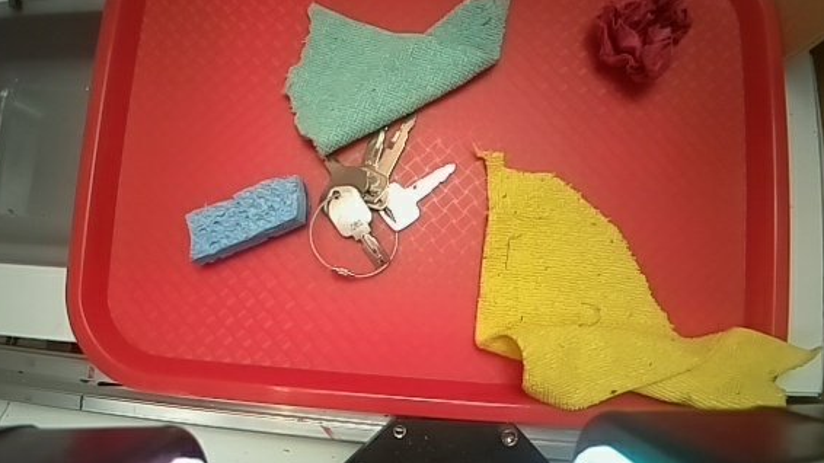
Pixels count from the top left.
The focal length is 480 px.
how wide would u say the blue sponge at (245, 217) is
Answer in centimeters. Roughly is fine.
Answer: 3
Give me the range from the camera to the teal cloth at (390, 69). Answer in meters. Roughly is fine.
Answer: 0.28
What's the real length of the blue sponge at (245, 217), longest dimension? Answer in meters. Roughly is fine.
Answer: 0.07
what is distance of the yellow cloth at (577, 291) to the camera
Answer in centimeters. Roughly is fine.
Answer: 27
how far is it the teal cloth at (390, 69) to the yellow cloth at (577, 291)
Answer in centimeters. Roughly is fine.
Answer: 17
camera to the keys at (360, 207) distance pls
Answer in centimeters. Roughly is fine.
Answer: 28
